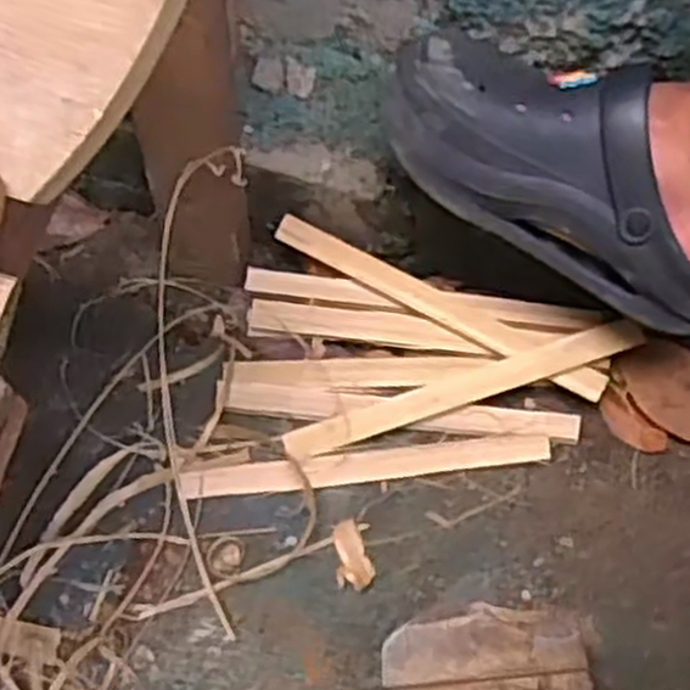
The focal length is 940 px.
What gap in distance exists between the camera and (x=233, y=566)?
673 mm

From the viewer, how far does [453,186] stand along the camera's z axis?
602 mm

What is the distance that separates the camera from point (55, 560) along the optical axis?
665 mm

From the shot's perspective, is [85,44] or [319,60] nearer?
[85,44]

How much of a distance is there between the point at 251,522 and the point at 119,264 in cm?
25.0

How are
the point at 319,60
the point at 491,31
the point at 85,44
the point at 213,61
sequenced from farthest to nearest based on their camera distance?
1. the point at 319,60
2. the point at 491,31
3. the point at 213,61
4. the point at 85,44

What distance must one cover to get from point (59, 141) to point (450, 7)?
13.84 inches

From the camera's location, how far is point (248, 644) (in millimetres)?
653

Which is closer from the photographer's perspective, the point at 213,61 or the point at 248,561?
the point at 213,61

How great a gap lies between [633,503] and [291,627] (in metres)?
0.276

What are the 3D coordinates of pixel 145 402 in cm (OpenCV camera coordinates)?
(-15.3, 4.5, 72.4)

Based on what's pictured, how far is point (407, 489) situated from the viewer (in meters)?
0.700

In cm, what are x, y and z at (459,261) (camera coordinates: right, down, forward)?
(8.9, -6.3, 73.8)

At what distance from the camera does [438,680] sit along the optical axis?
1.615 feet

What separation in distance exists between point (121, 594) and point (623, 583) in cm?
36.8

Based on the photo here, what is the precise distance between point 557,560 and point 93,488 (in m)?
0.350

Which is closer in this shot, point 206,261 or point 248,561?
point 248,561

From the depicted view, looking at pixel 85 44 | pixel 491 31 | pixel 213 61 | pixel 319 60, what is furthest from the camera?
pixel 319 60

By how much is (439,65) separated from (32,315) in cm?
37.3

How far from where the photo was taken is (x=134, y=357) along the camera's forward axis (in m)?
0.741

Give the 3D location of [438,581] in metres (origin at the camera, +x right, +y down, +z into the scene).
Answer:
(0.069, 0.174, 0.673)

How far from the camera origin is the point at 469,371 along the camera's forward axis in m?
0.717

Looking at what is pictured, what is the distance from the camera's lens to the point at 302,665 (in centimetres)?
64.7
